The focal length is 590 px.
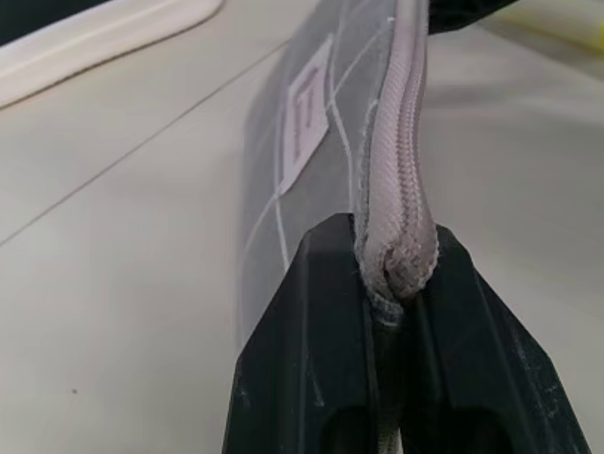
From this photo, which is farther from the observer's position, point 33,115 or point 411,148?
point 33,115

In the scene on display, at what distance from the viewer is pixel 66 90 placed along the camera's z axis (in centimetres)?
38.5

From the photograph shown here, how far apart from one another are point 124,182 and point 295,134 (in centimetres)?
16.1

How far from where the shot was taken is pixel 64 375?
206 mm

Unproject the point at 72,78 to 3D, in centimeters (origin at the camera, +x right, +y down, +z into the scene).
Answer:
(-15.7, -10.2, 39.8)

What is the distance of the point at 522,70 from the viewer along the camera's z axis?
27.9cm

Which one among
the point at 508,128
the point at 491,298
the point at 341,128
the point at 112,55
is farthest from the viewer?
the point at 112,55

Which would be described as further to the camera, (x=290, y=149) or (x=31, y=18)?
(x=31, y=18)

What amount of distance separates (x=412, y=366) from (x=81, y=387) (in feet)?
0.530

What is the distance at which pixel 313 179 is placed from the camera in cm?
12.8

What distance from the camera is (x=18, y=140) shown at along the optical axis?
1.143 feet

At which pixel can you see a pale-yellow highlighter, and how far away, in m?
[592, 29], 0.276 m

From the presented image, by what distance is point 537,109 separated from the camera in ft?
0.835

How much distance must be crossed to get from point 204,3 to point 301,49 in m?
0.256

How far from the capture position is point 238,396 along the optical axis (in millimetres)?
64

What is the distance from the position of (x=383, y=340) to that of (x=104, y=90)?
13.53 inches

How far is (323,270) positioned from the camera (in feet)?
0.238

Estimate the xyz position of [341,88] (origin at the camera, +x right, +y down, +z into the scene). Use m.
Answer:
(0.009, -0.032, 0.134)
